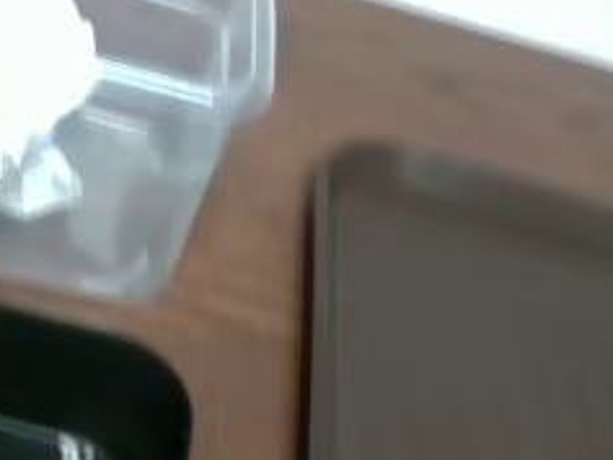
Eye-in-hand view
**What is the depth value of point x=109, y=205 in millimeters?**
About 265 mm.

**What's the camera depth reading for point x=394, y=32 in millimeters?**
556 mm.

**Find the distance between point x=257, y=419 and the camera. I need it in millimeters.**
That's 282 mm.

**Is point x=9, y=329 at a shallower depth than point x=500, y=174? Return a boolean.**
True

